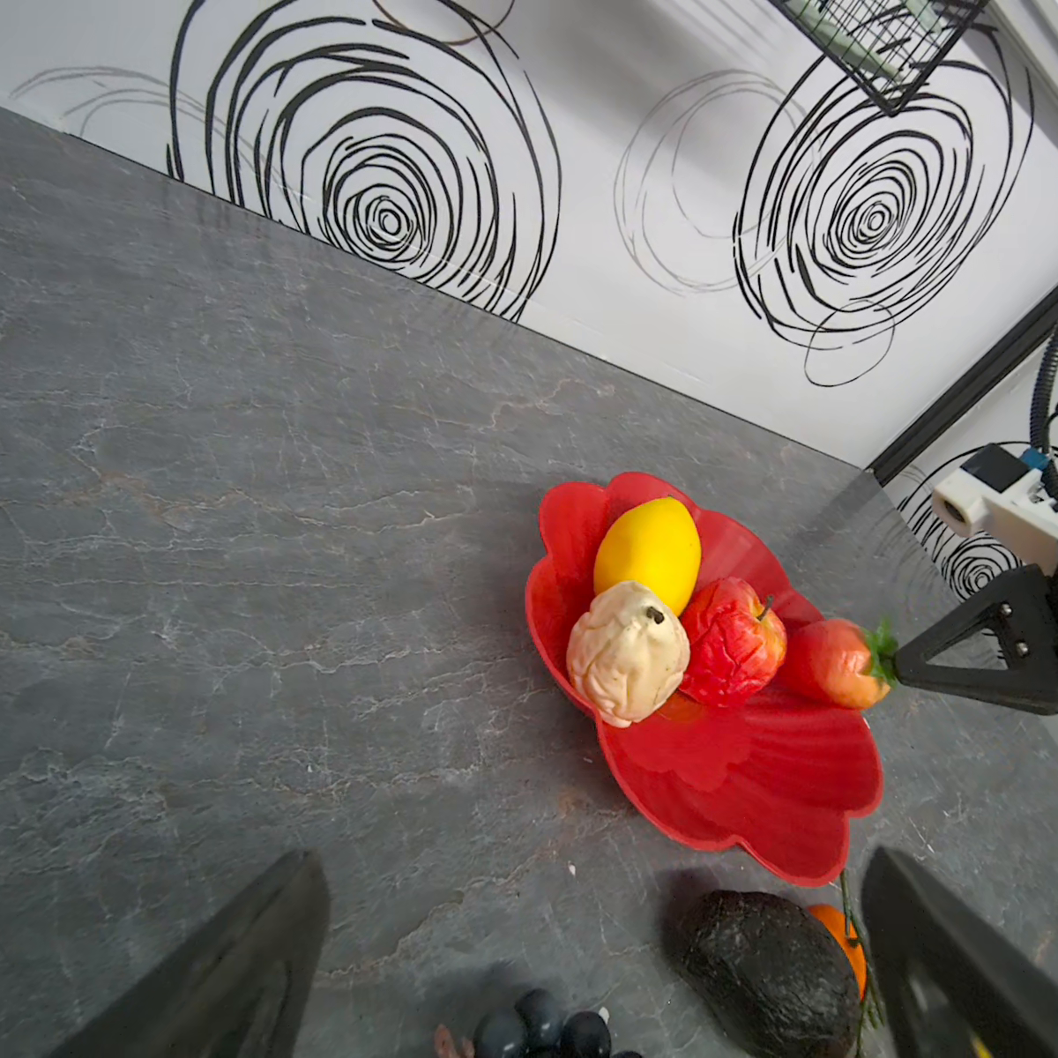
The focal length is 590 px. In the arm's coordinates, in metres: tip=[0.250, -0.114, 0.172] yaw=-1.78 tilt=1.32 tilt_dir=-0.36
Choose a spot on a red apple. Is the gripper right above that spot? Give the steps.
Red apple: at (735, 633)
Where the gripper would land: (333, 1053)
Error right in the picture ≈ 0.160 m
Error up in the picture ≈ 0.181 m
Picture right, in the arm's axes = (cos(yaw), sin(yaw)) = (cos(-1.78), sin(-1.78)) = (-0.208, -0.978)
Picture up, in the arm's axes = (-sin(yaw), cos(yaw)) = (0.978, -0.208)
Move = error right * picture right + error up * picture up = 0.160 * (-0.208, -0.978) + 0.181 * (0.978, -0.208) = (0.144, -0.194) m
New position = tip + move = (0.250, -0.114) + (0.144, -0.194) = (0.394, -0.308) m
Length of the move = sqrt(0.144^2 + (-0.194)^2) = 0.242 m
Lined up (within 0.02 m)? 0.242 >= 0.02, so no
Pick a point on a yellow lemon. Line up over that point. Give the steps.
Yellow lemon: at (652, 548)
Where the gripper would land: (333, 1053)
Error right in the picture ≈ 0.105 m
Error up in the picture ≈ 0.221 m
Picture right, in the arm's axes = (cos(yaw), sin(yaw)) = (cos(-1.78), sin(-1.78)) = (-0.208, -0.978)
Picture up, in the arm's axes = (-sin(yaw), cos(yaw)) = (0.978, -0.208)
Move = error right * picture right + error up * picture up = 0.105 * (-0.208, -0.978) + 0.221 * (0.978, -0.208) = (0.194, -0.149) m
New position = tip + move = (0.250, -0.114) + (0.194, -0.149) = (0.444, -0.263) m
Length of the move = sqrt(0.194^2 + (-0.149)^2) = 0.245 m
Lined up already (within 0.02 m)? 0.245 >= 0.02, so no
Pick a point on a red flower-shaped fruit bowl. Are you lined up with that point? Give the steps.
Red flower-shaped fruit bowl: at (764, 773)
Where the gripper would land: (333, 1053)
Error right in the picture ≈ 0.219 m
Error up in the picture ≈ 0.139 m
Picture right, in the arm's axes = (cos(yaw), sin(yaw)) = (cos(-1.78), sin(-1.78)) = (-0.208, -0.978)
Picture up, in the arm's axes = (-sin(yaw), cos(yaw)) = (0.978, -0.208)
Move = error right * picture right + error up * picture up = 0.219 * (-0.208, -0.978) + 0.139 * (0.978, -0.208) = (0.090, -0.243) m
New position = tip + move = (0.250, -0.114) + (0.090, -0.243) = (0.340, -0.357) m
Length of the move = sqrt(0.090^2 + (-0.243)^2) = 0.259 m
Lined up (within 0.02 m)? 0.259 >= 0.02, so no
